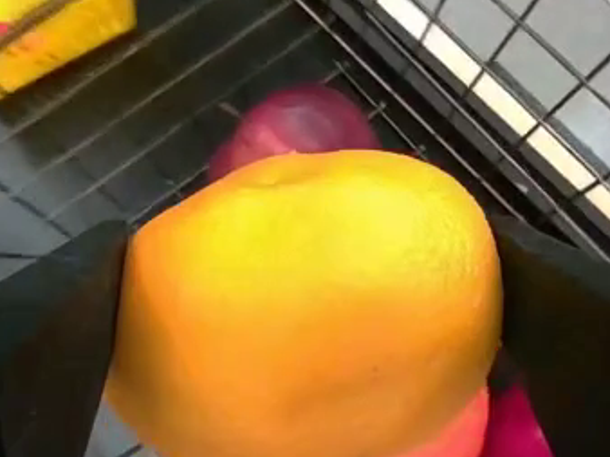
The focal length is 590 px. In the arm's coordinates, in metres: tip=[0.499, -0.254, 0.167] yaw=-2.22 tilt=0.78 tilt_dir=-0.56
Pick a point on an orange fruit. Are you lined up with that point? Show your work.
Orange fruit: pixel (309, 335)
Where the gripper would land if lowered straight down: (320, 253)
Offset right in the picture: about -0.002 m
Offset up in the picture: about -0.018 m
Picture right, in the arm's axes = (cos(yaw), sin(yaw)) = (cos(-2.22), sin(-2.22)) = (-0.605, -0.797)
Picture up, in the arm's axes = (-sin(yaw), cos(yaw)) = (0.797, -0.605)
Move = offset right * picture right + offset up * picture up = -0.002 * (-0.605, -0.797) + (-0.018) * (0.797, -0.605) = (-0.013, 0.012) m
Target = tip + move = (0.499, -0.254) + (-0.013, 0.012) = (0.486, -0.242) m
Distance to move = sqrt((-0.013)^2 + 0.012^2) = 0.018 m
Lined up (within 0.02 m)? 0.018 < 0.02, so yes
